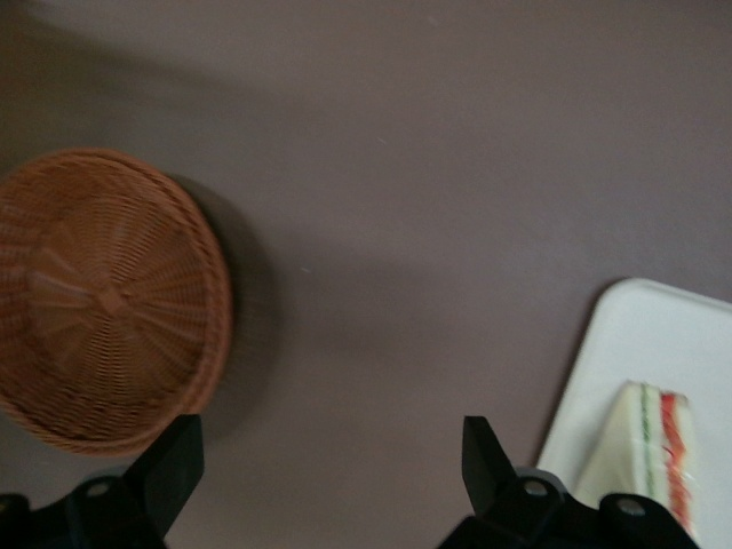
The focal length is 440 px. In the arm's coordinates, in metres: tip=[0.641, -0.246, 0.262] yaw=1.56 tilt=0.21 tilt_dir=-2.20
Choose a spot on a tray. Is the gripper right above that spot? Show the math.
Tray: at (652, 343)
Spot straight below the gripper: (403, 323)
Error right in the picture ≈ 0.214 m
Error up in the picture ≈ -0.015 m
Picture right, in the arm's axes = (cos(yaw), sin(yaw)) = (cos(1.56), sin(1.56)) = (0.011, 1.000)
Picture up, in the arm's axes = (-sin(yaw), cos(yaw)) = (-1.000, 0.011)
Move = error right × picture right + error up × picture up = 0.214 × (0.011, 1.000) + (-0.015) × (-1.000, 0.011) = (0.017, 0.214) m
Goal = tip + move = (0.641, -0.246) + (0.017, 0.214) = (0.658, -0.032) m
Distance to move = √(0.017² + 0.214²) = 0.215 m
Lined up (within 0.02 m)? 0.215 ≥ 0.02, so no
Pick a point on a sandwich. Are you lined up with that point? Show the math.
Sandwich: at (646, 452)
Spot straight below the gripper: (403, 323)
Error right in the picture ≈ 0.205 m
Error up in the picture ≈ -0.105 m
Picture right, in the arm's axes = (cos(yaw), sin(yaw)) = (cos(1.56), sin(1.56)) = (0.011, 1.000)
Picture up, in the arm's axes = (-sin(yaw), cos(yaw)) = (-1.000, 0.011)
Move = error right × picture right + error up × picture up = 0.205 × (0.011, 1.000) + (-0.105) × (-1.000, 0.011) = (0.107, 0.204) m
Goal = tip + move = (0.641, -0.246) + (0.107, 0.204) = (0.748, -0.042) m
Distance to move = √(0.107² + 0.204²) = 0.230 m
Lined up (within 0.02 m)? 0.230 ≥ 0.02, so no
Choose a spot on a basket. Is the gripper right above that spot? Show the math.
Basket: at (103, 297)
Spot straight below the gripper: (403, 323)
Error right in the picture ≈ -0.307 m
Error up in the picture ≈ 0.027 m
Picture right, in the arm's axes = (cos(yaw), sin(yaw)) = (cos(1.56), sin(1.56)) = (0.011, 1.000)
Picture up, in the arm's axes = (-sin(yaw), cos(yaw)) = (-1.000, 0.011)
Move = error right × picture right + error up × picture up = -0.307 × (0.011, 1.000) + 0.027 × (-1.000, 0.011) = (-0.030, -0.307) m
Goal = tip + move = (0.641, -0.246) + (-0.030, -0.307) = (0.611, -0.553) m
Distance to move = √((-0.030)² + (-0.307)²) = 0.308 m
Lined up (within 0.02 m)? 0.308 ≥ 0.02, so no
